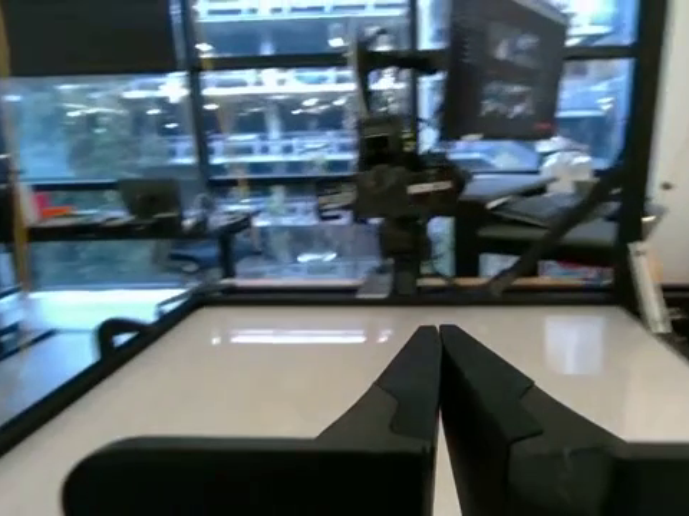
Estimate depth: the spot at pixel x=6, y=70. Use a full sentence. The distance from the camera to the spot at pixel x=6, y=70 is 126.6 in.
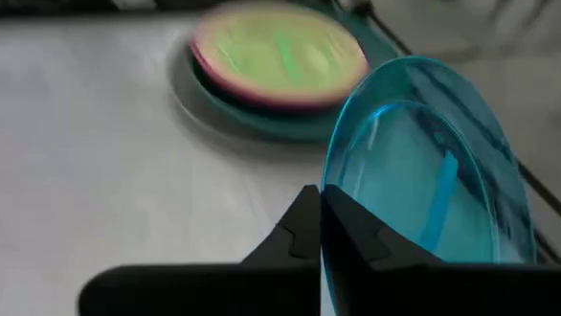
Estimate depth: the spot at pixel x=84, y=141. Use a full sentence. The distance from the camera to the spot at pixel x=84, y=141 is 11.6 in.
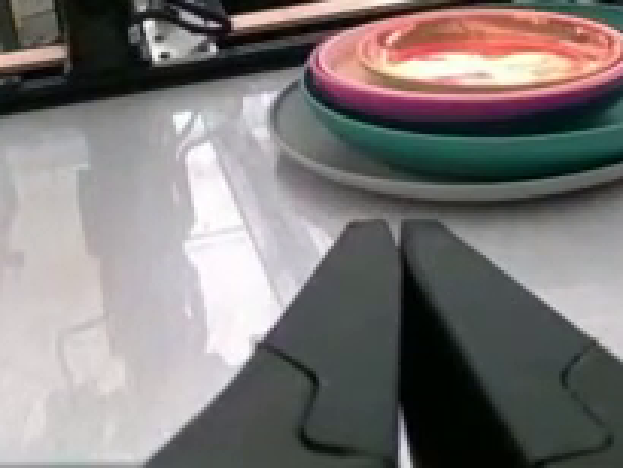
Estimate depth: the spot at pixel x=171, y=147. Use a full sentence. The distance from the camera to the spot at pixel x=171, y=147 is 24.7 in.
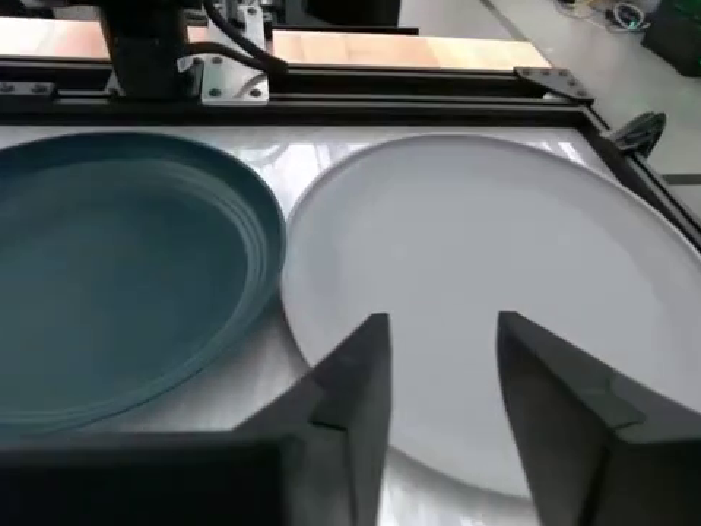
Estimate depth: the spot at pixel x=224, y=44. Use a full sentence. The distance from the camera to the spot at pixel x=224, y=44 is 15.3 in.
